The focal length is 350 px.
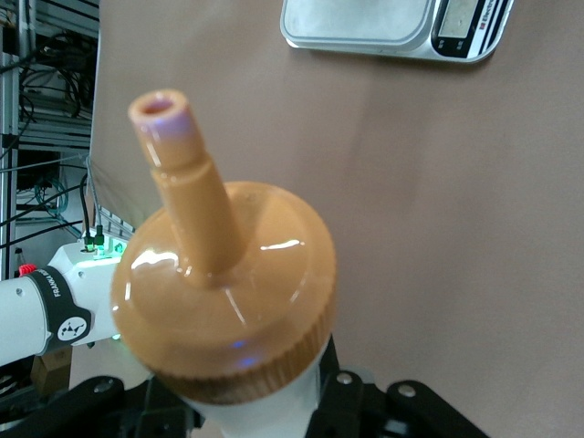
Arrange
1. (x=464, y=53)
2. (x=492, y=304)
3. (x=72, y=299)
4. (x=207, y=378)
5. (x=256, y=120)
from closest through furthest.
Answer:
(x=207, y=378) → (x=464, y=53) → (x=492, y=304) → (x=256, y=120) → (x=72, y=299)

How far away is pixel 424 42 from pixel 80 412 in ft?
1.05

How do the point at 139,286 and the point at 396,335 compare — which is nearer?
the point at 139,286

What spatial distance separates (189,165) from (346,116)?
1.018ft

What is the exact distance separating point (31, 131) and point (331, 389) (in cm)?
132.4

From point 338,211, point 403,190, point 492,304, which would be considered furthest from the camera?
point 338,211

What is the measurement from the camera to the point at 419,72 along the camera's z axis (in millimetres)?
311

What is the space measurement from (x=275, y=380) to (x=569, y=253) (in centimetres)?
27.4

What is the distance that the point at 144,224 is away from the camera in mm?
99

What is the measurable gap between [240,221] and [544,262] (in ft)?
0.89

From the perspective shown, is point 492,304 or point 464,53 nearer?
point 464,53

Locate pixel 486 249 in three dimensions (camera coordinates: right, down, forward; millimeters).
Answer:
(159, 24, 290)

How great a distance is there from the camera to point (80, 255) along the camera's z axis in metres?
0.56

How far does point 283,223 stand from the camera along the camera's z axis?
92 millimetres

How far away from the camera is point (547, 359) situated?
0.890ft

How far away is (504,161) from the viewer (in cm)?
27.9

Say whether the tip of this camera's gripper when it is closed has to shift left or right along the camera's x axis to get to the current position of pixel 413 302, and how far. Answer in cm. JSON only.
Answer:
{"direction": "right", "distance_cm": 12.3}

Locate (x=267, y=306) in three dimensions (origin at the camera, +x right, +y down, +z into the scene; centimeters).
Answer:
(-0.6, 1.9, 7.9)

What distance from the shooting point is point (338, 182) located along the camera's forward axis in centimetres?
36.6

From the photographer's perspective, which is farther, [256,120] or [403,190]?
[256,120]

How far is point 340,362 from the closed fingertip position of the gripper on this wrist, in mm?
244

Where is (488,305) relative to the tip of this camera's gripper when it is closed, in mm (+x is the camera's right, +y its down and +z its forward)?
(173, 11, 129)

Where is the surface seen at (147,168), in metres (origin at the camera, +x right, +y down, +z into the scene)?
(-0.236, -0.084, 0.566)

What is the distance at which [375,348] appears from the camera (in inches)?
14.00

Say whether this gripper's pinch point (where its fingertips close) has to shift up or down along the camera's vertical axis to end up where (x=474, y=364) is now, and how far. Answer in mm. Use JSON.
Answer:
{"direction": "down", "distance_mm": 64}

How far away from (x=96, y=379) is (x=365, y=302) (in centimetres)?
28.3

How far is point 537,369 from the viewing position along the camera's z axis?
0.28m
